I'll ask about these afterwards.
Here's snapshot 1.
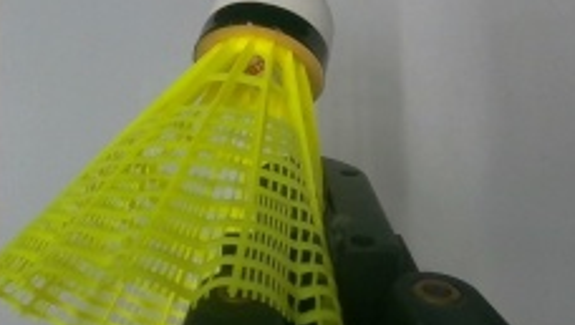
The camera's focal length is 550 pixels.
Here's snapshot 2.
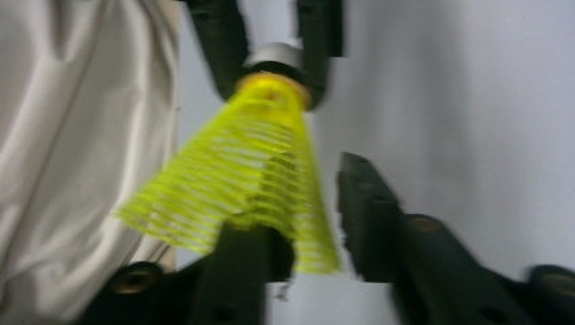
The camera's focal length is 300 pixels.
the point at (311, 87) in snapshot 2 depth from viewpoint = 0.10 m.
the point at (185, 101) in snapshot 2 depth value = 0.22 m.
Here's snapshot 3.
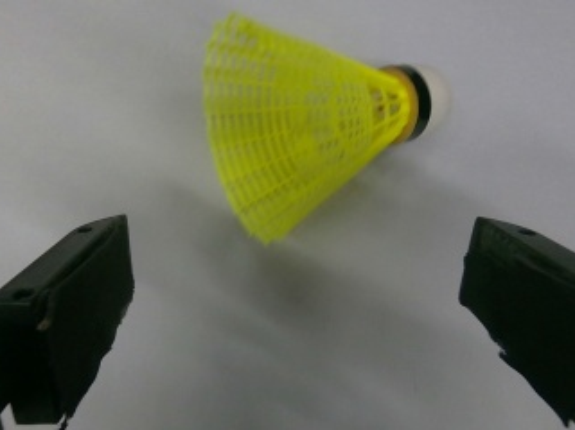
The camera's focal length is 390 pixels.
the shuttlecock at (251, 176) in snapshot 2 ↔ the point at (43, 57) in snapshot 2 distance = 0.22 m.
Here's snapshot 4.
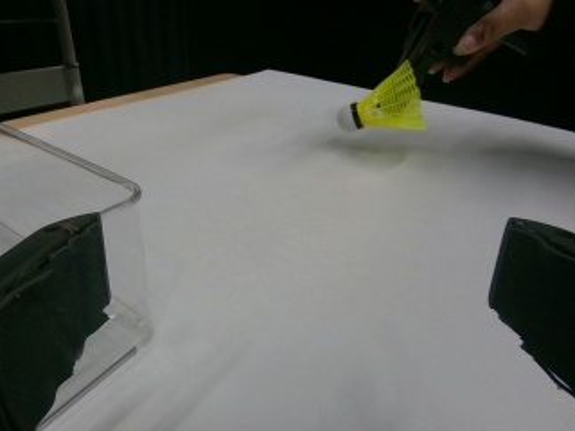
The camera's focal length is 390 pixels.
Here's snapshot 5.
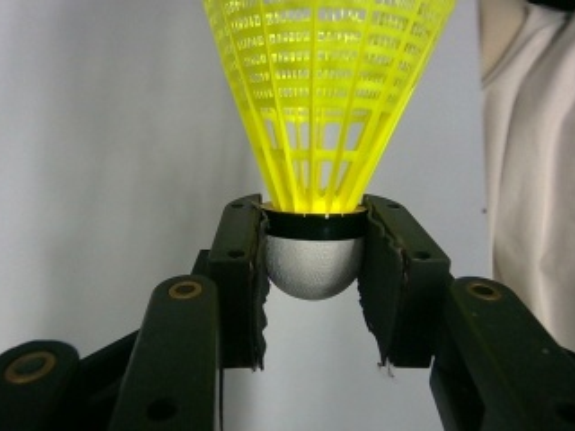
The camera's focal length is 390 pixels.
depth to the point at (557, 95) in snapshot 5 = 0.25 m.
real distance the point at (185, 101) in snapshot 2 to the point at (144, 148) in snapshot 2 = 0.06 m.
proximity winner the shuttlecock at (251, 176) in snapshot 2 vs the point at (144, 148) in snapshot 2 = The shuttlecock at (251, 176) in snapshot 2.
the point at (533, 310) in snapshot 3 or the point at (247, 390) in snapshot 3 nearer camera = The point at (533, 310) in snapshot 3.
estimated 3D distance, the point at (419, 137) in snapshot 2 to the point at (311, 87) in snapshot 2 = 0.11 m.
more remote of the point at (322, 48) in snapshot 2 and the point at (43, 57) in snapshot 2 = The point at (43, 57) in snapshot 2.
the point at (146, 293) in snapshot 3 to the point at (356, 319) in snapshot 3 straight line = 0.08 m.
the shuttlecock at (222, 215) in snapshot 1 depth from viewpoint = 0.08 m.
